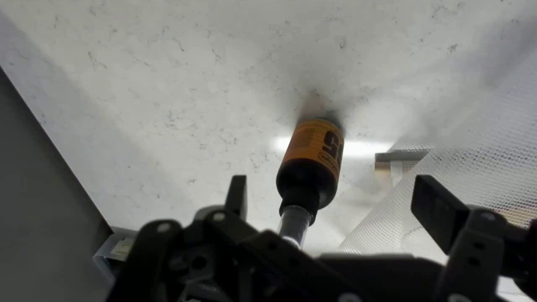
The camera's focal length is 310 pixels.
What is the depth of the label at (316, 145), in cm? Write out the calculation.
Physical size ≈ 4.5 cm
Edge pixels: (291, 138), (342, 153)
Size in the image = sqrt((342 - 291)^2 + (153 - 138)^2) = 53 px
Depth = focal length * physical size / size in the image = 310 * 4.5 / 53 = 26.3 cm
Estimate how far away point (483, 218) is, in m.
0.113
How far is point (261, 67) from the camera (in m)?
0.271
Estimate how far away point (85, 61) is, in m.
0.320
